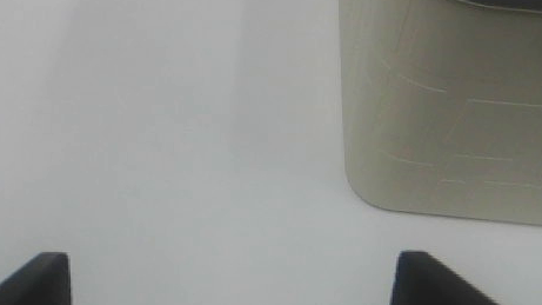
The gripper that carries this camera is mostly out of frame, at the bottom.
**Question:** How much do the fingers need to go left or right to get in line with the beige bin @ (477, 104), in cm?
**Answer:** Right: 13.2cm.

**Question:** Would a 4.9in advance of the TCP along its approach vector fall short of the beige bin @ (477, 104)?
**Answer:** Yep.

